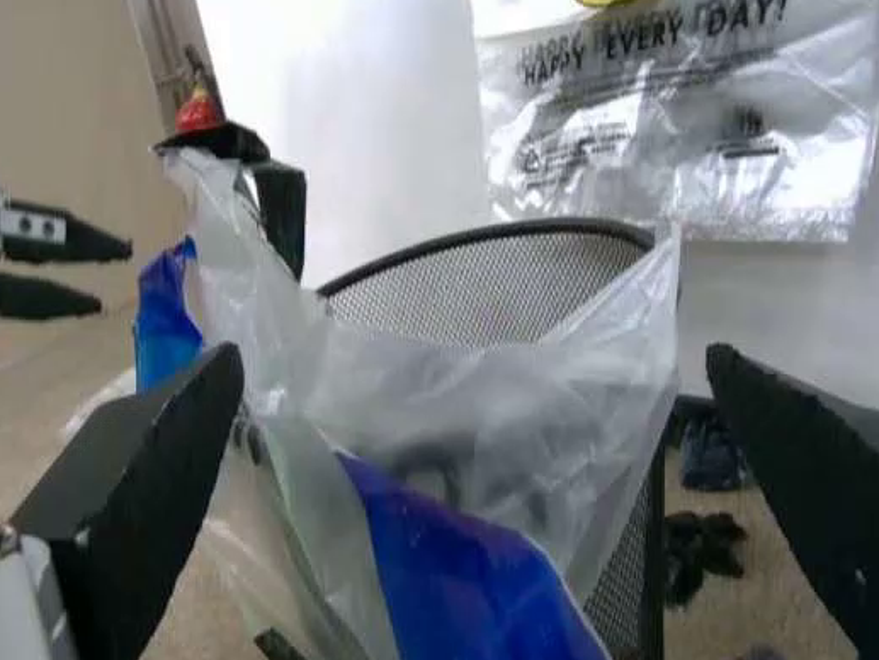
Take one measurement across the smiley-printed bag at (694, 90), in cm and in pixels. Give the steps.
True size ~ 31.9 cm
Edge pixels: (482, 90), (876, 90)
Apparent size = 876 - 482 = 394 px
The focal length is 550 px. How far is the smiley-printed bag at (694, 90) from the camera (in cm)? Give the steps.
Depth = focal length * true size / apparent size = 550 * 31.9 / 394 = 44.5 cm
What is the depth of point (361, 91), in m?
0.765
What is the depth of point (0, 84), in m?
1.941
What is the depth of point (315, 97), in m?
0.834
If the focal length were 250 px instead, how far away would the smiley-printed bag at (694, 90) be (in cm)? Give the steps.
Depth = focal length * true size / apparent size = 250 * 31.9 / 394 = 20.2 cm
